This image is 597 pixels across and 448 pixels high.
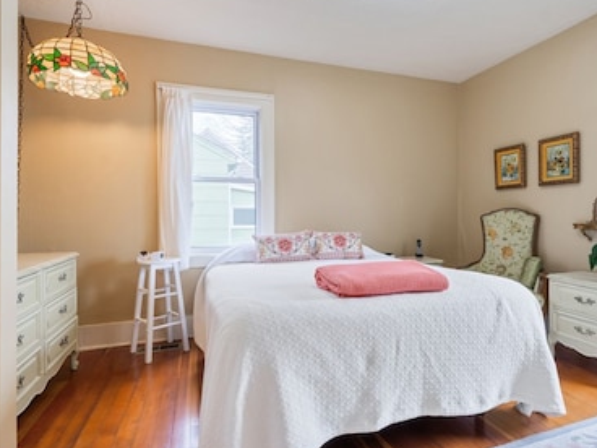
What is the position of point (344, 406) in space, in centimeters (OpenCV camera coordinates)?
(20, 73, 152)

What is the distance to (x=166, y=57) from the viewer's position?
3.33 m

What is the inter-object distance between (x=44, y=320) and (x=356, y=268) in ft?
5.82

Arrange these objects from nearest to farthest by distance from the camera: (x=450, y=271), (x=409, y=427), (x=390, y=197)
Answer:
1. (x=409, y=427)
2. (x=450, y=271)
3. (x=390, y=197)

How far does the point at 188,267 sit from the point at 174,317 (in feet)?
1.43

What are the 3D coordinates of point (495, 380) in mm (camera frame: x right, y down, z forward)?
(953, 746, 1705)

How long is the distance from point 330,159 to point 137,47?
1.91 meters

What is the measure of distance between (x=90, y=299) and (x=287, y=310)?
2.39m

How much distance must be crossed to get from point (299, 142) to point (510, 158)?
6.71 feet

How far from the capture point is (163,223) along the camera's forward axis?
10.7ft

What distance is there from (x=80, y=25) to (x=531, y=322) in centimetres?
371

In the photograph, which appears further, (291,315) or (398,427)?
(398,427)

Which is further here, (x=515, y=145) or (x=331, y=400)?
(x=515, y=145)

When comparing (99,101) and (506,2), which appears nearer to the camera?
(506,2)

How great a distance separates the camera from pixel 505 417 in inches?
74.7

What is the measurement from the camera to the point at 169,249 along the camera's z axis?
10.7ft

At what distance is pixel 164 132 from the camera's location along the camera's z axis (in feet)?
10.7

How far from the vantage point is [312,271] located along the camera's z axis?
2552 mm

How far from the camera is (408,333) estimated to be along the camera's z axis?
1591mm

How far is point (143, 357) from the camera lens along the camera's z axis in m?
3.02

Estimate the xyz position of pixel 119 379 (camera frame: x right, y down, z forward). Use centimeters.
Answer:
(-115, 102, 264)

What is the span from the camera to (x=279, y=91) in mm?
3580

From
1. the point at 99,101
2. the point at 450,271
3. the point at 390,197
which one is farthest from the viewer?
the point at 390,197
